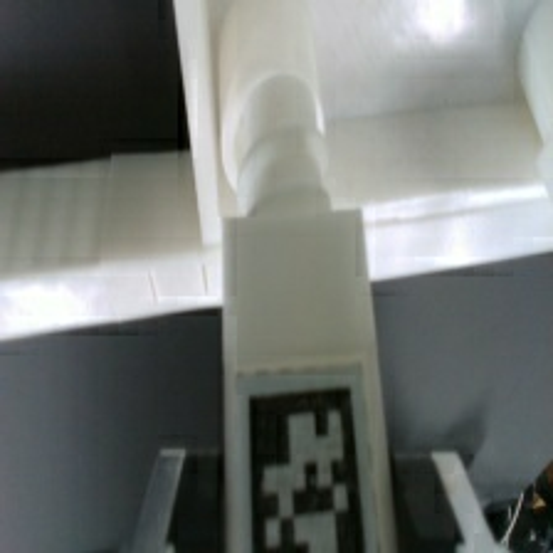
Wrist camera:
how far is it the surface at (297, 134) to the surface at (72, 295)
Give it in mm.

100 mm.

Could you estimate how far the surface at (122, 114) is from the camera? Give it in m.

0.146 m.

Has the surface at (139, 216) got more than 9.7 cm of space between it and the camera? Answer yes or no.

Yes.

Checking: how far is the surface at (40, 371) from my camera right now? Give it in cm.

22.3 cm.

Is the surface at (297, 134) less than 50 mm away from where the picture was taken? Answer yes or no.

No.

